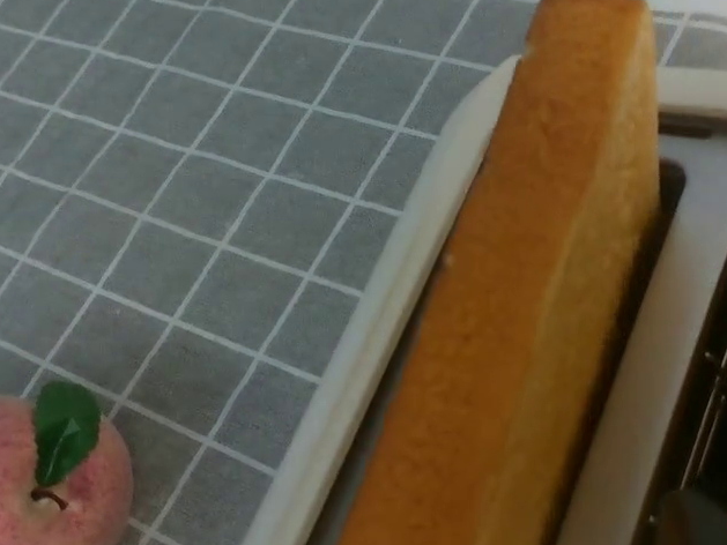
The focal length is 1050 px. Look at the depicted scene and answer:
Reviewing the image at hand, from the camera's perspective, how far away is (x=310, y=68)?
0.523 m

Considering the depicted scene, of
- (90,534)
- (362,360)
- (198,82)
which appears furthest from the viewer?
(198,82)

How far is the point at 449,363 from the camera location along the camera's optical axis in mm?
132

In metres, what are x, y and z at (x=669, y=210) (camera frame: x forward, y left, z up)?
(0.206, -0.061, 0.012)

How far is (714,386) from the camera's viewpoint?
0.615ft

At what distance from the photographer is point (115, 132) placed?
551mm

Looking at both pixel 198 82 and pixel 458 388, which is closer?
pixel 458 388

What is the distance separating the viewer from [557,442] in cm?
15.3

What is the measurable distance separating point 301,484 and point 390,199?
0.274 meters

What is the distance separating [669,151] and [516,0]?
0.994 feet

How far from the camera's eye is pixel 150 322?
1.549 feet

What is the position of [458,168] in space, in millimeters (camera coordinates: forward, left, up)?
(213, -19, 21)

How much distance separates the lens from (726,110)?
205mm

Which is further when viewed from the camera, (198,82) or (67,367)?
(198,82)

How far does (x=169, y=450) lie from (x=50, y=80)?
10.27 inches

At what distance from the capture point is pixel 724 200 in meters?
0.200

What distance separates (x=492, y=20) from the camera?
49.3 cm

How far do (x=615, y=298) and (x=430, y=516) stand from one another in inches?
2.47

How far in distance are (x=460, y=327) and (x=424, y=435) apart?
0.015 meters

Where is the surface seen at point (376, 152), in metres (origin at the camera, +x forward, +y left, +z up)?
(0.476, -0.006, 0.054)

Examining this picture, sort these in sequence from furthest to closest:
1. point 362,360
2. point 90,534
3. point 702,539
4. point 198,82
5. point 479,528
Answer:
point 198,82 > point 90,534 > point 362,360 > point 479,528 > point 702,539

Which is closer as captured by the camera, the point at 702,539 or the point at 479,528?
the point at 702,539

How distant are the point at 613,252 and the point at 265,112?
374mm
